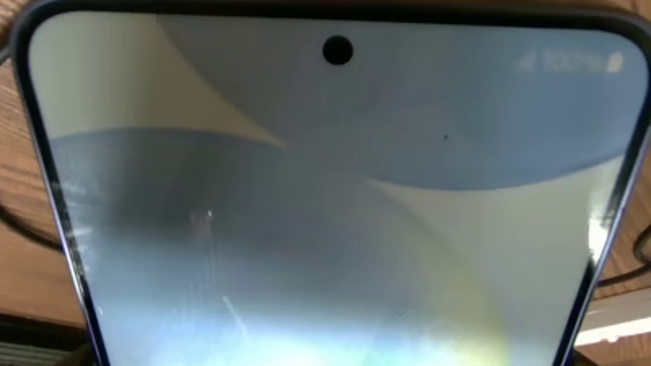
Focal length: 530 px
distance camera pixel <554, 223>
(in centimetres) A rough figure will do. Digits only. 7
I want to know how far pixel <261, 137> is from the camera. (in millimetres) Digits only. 64
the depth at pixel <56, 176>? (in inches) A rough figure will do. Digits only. 3
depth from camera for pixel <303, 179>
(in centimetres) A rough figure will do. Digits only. 7
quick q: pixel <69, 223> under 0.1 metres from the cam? Yes
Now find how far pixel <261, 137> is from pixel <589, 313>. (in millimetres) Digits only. 465
